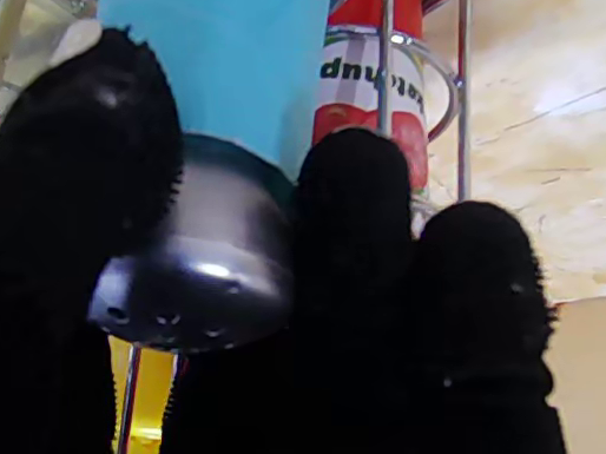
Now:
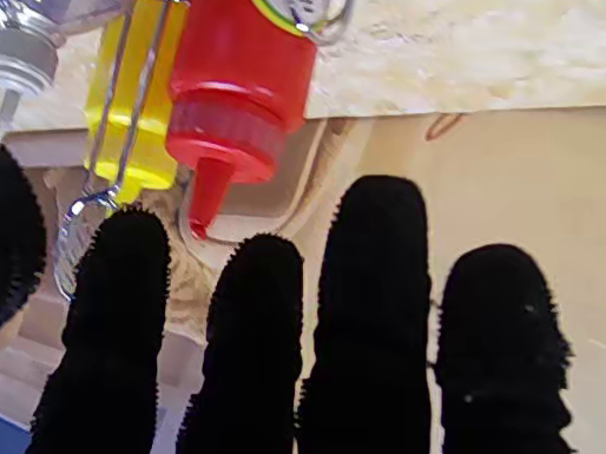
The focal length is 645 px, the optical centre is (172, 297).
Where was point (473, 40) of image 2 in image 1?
[570, 231]
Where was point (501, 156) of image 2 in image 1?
out of view
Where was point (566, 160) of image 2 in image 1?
out of view
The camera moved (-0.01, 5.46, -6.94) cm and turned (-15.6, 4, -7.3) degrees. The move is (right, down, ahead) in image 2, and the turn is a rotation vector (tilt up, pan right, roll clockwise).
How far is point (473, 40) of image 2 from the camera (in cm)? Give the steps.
In image 1: (570, 231)
Lens distortion: small
Without the rotation = (570, 231) rotated by (15.6, -4, 7.3) degrees = (546, 102)
Disparity in x = 546 - 473 = 73 px
Pixels from centre = 546 - 172 = 374 px
Depth = (focal length * move right - pixels from centre * move ahead) / disparity = (645 * (-0.01) - 374 * (-6.94)) / 73 = (-6.45 - (-2595.56)) / 73 = 2589.11 / 73 = 35.5 cm
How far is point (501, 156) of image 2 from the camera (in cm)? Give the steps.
In image 1: out of view, so can't triangulate
Depth by eye ≈ 42.5 cm
